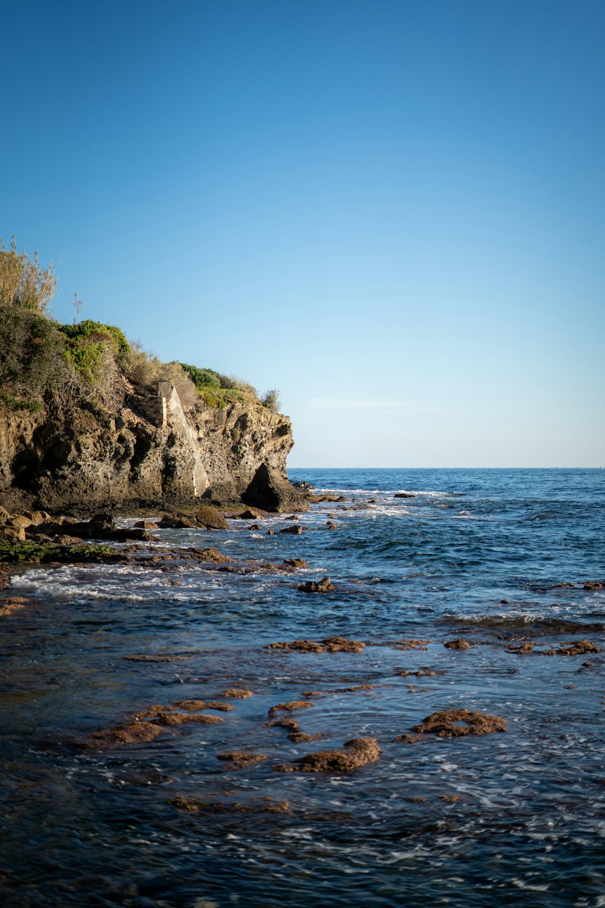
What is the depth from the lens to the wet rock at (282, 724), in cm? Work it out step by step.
Edges: (268, 721), (299, 729)
True size across the line of sight: about 33.0 cm
Size in the image = sqrt((299 - 268)^2 + (729 - 721)^2) = 32 px
Focal length: about 650 px
Depth = focal length * true size / size in the image = 650 * 33.0 / 32 = 670.3 cm
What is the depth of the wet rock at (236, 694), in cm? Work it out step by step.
Edges: (222, 693), (253, 694)
True size across the line of sight: about 36.1 cm
Size in the image = sqrt((253 - 222)^2 + (694 - 693)^2) = 31 px
Depth = focal length * true size / size in the image = 650 * 36.1 / 31 = 756.9 cm
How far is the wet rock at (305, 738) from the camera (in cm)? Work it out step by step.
Edges: (287, 735), (320, 735)
True size across the line of sight: about 32.3 cm
Size in the image = 320 - 287 = 33 px
Depth = focal length * true size / size in the image = 650 * 32.3 / 33 = 636.2 cm
